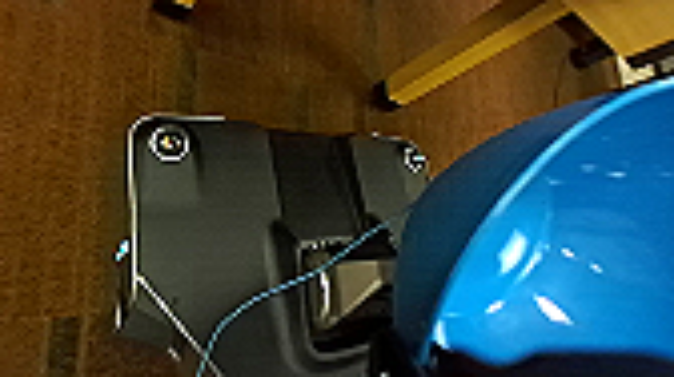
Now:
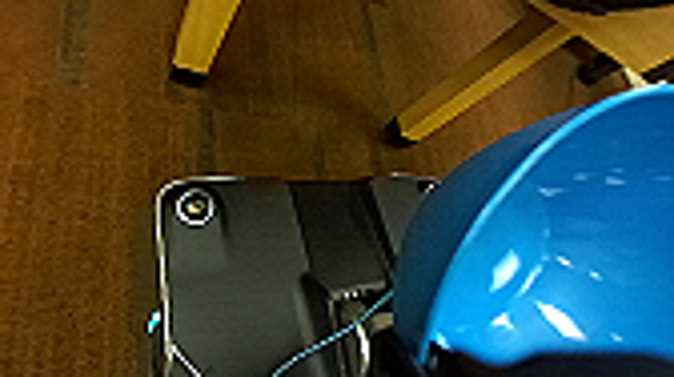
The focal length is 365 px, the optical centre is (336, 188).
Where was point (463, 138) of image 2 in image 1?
[448, 106]
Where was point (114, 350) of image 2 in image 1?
[82, 279]
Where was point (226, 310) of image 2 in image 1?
[195, 248]
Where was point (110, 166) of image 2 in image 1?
[82, 94]
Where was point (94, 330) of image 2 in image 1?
[62, 258]
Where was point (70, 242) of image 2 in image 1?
[39, 170]
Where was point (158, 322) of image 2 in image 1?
[126, 254]
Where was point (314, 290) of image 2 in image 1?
[283, 237]
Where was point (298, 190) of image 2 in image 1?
[278, 140]
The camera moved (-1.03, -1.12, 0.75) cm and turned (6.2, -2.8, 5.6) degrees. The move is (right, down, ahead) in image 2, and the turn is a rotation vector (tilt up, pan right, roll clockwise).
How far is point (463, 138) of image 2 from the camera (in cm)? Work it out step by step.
In image 1: (448, 106)
Lens distortion: small
With the camera's turn undone = (448, 106) rotated by (-6.2, 2.8, -5.6) degrees = (459, 134)
Disparity in x = 459 − 463 = -4 px, too small to triangulate
Depth ≈ 150.7 cm
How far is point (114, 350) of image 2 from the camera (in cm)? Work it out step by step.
In image 1: (82, 279)
Lens distortion: small
With the camera's turn undone = (82, 279) rotated by (-6.2, 2.8, -5.6) degrees = (111, 343)
Disparity in y = 343 − 350 = -7 px, too small to triangulate
Depth ≈ 68.0 cm
